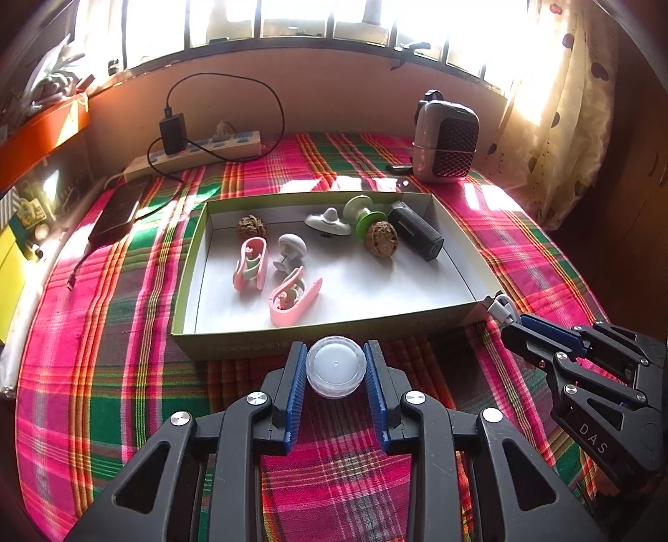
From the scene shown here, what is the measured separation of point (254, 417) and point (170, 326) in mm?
143

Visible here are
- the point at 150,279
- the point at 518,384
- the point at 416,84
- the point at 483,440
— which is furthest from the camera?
the point at 416,84

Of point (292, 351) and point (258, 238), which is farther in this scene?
point (258, 238)

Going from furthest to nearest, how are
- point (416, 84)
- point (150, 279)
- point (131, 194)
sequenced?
1. point (416, 84)
2. point (131, 194)
3. point (150, 279)

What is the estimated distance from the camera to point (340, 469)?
121 millimetres

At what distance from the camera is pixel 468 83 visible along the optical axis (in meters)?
0.434

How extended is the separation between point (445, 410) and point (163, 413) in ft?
0.546

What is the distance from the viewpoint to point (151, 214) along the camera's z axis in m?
0.260

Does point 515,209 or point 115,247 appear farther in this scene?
point 515,209

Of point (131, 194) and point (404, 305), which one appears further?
point (131, 194)

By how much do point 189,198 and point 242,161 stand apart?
0.117 m

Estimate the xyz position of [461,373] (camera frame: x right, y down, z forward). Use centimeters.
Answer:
(9.6, 6.7, 16.7)

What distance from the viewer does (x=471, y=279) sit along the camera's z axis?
21.6cm

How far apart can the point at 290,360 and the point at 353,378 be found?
0.028 metres

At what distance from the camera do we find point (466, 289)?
0.219 meters

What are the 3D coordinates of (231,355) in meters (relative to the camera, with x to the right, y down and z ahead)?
(-0.067, 0.047, 0.153)

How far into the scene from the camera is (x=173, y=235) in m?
0.234

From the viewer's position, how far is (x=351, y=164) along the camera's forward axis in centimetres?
37.7

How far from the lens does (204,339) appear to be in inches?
5.17

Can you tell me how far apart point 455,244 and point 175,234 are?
291 mm

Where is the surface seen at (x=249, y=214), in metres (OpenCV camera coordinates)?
(-0.083, -0.068, 0.238)

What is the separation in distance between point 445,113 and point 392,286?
0.864 ft

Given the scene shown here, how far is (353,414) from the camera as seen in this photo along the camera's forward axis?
5.73 inches
